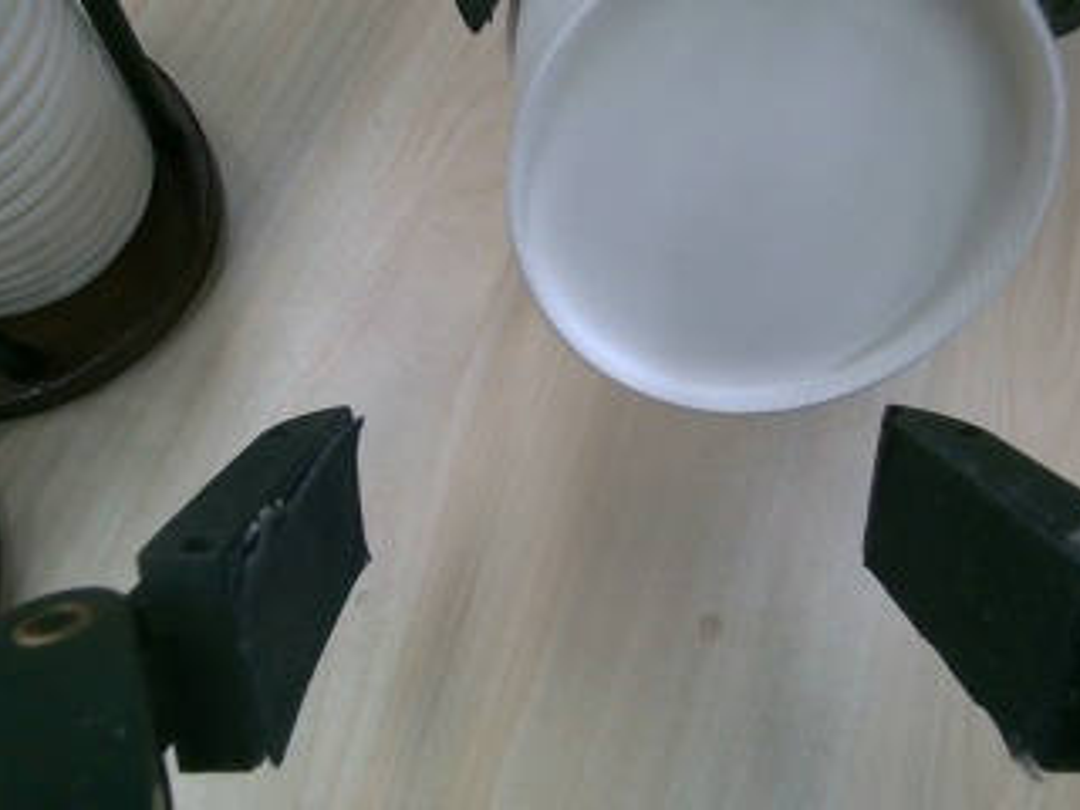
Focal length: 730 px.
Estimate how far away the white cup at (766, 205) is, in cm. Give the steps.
Actual size ≈ 5.4 cm
Endpoints: (511, 205), (1044, 205)
Size in the image = 1044 − 511 = 533 px
Distance from the camera = focal length × actual size ÷ size in the image = 730 × 5.4 ÷ 533 = 7.4 cm
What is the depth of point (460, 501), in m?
0.179
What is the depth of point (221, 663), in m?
0.066
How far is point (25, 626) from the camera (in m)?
0.061
